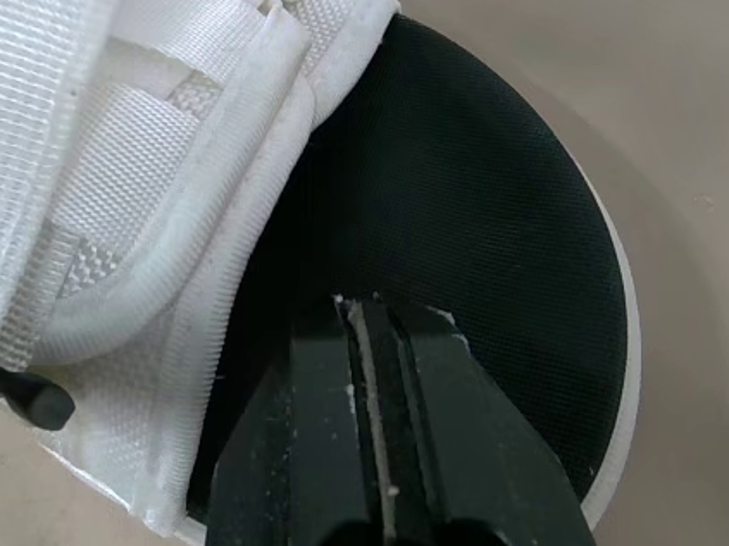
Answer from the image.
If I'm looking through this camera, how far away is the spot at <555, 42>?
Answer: Roughly 13.6 cm.
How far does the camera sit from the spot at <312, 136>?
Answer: About 11.0 cm.
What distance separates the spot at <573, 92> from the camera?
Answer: Its depth is about 13.2 cm.
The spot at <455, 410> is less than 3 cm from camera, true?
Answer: no
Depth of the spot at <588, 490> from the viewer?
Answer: 9.6 cm, roughly.
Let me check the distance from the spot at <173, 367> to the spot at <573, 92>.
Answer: 9.3 cm
